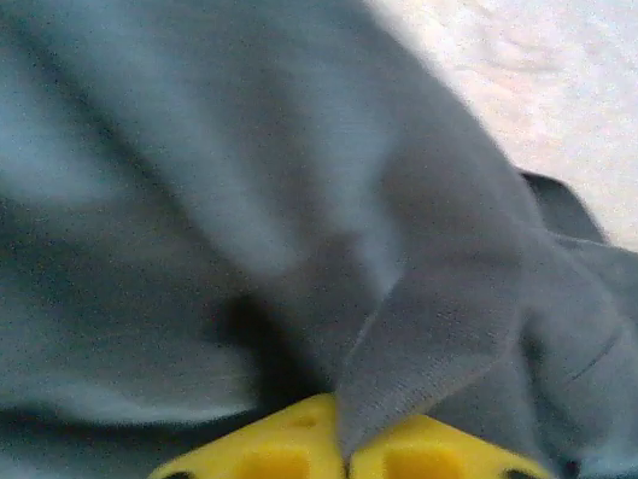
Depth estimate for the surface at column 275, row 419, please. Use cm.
8.0
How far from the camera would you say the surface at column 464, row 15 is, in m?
0.450
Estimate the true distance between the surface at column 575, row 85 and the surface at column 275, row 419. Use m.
0.375
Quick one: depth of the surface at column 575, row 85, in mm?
355
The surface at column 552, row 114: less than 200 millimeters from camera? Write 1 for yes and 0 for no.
0
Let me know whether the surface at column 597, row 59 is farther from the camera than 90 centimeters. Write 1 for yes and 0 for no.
0
